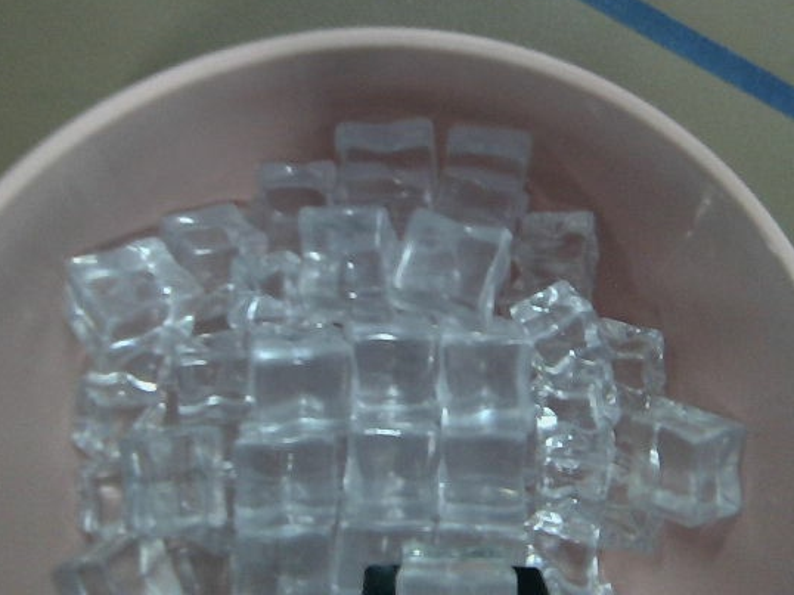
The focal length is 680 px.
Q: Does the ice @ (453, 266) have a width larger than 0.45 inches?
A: Yes
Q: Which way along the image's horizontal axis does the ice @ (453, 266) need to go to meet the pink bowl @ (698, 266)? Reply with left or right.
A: Right
